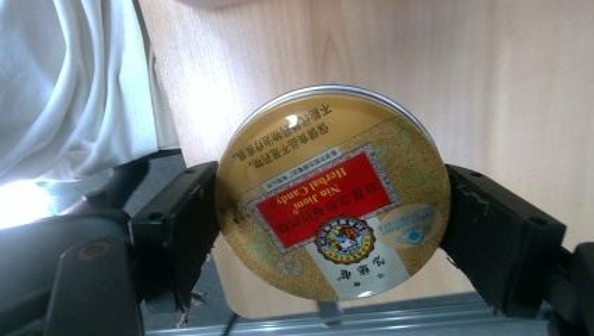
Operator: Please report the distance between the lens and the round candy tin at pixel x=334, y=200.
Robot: Roughly 8.2 centimetres
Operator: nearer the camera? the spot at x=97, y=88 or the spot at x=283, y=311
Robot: The spot at x=97, y=88
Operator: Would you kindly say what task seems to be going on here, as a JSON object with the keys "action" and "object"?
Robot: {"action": "grasping", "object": "round candy tin"}
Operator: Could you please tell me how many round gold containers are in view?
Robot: There is one round gold container in view.
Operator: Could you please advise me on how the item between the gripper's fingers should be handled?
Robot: Hold it by its sides with a gentle, even grip so that it doesn't get dented or slip.
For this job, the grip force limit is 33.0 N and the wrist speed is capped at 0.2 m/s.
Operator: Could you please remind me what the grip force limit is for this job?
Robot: It is 33.0 N.
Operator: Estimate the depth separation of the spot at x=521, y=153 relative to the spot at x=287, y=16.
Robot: Roughly 3.8 centimetres
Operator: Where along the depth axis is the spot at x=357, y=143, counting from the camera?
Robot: Roughly 7.7 centimetres
